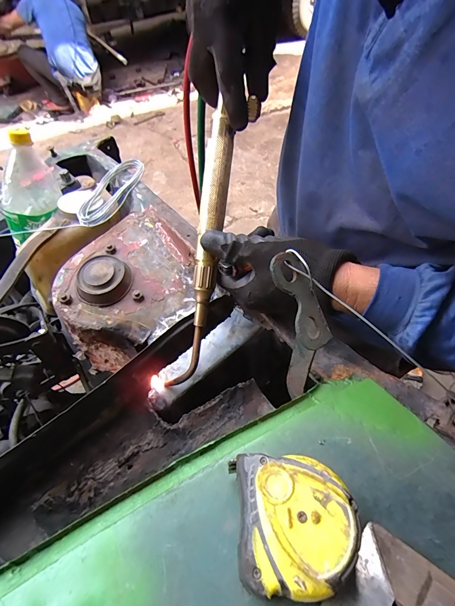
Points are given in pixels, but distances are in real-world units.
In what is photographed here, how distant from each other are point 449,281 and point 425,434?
0.408 ft

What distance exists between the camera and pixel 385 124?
8.74 inches

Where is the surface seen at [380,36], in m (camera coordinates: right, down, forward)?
(0.100, -0.175, 0.204)

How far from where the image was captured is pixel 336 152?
0.291 meters

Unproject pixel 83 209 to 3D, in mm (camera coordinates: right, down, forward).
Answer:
(-226, -146, 488)

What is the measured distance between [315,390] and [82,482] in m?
0.253

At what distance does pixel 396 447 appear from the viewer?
0.223 metres

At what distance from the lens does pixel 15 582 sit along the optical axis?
197 mm

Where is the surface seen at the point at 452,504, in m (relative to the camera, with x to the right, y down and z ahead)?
(0.143, 0.128, 0.197)

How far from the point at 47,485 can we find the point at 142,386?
126 millimetres

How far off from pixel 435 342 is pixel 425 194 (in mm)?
129

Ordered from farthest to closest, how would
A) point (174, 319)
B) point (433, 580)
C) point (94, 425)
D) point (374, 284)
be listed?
point (174, 319), point (94, 425), point (374, 284), point (433, 580)

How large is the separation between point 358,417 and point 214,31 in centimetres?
34.5

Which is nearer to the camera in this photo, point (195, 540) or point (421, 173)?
point (195, 540)

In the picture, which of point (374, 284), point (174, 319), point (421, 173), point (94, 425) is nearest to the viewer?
point (421, 173)

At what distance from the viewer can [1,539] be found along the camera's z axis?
0.279m

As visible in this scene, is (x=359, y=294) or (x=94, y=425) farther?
(x=94, y=425)

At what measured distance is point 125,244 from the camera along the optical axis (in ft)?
1.556

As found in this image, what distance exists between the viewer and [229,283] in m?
0.326

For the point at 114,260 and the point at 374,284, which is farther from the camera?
the point at 114,260

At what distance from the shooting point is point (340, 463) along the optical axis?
0.216 metres

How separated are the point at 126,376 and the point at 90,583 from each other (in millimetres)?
173

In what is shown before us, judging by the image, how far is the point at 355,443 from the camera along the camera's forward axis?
0.738 feet
